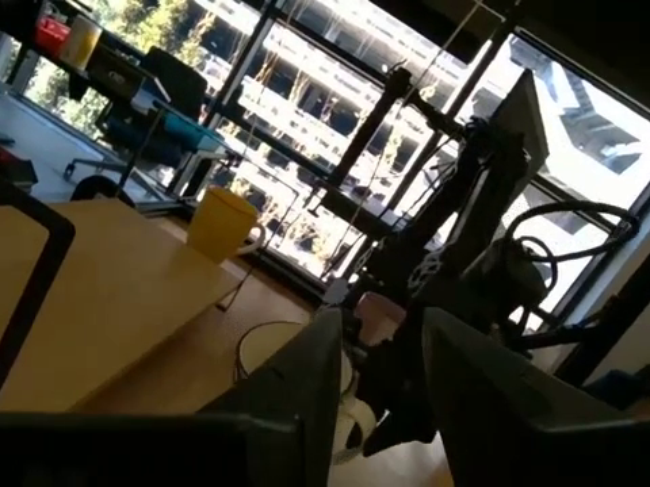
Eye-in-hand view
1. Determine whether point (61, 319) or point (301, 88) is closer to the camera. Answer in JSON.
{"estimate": "point (61, 319)"}
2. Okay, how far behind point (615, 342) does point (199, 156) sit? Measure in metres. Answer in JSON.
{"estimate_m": 1.41}
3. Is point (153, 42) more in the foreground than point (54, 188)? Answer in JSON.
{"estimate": false}
